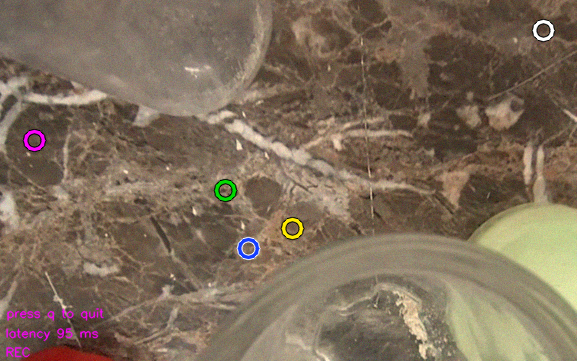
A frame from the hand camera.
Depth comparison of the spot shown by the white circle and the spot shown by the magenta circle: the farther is the spot shown by the magenta circle.
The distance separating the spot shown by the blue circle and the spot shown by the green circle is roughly 2.6 cm.
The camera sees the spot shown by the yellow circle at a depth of 20.5 cm.
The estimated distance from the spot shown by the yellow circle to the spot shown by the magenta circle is 11.9 cm.
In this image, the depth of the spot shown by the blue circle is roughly 20.9 cm.
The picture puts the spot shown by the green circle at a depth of 21.2 cm.
